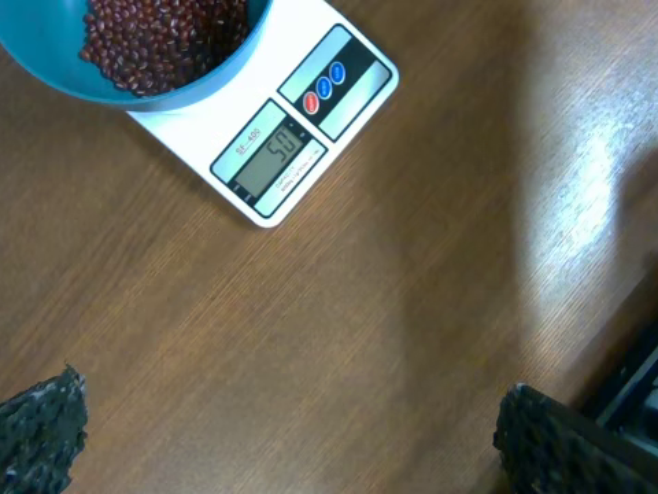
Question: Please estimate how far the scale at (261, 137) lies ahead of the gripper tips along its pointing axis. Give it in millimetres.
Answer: Roughly 247 millimetres ahead of the tips.

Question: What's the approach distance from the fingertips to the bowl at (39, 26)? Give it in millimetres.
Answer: Roughly 227 millimetres.

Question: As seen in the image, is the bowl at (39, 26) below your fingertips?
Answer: No.

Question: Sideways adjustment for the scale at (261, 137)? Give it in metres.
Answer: That's 0.028 metres left.

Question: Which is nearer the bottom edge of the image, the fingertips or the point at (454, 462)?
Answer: The point at (454, 462) is closer to the bottom edge than the fingertips.

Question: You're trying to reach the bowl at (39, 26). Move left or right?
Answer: Going by the photo, left.

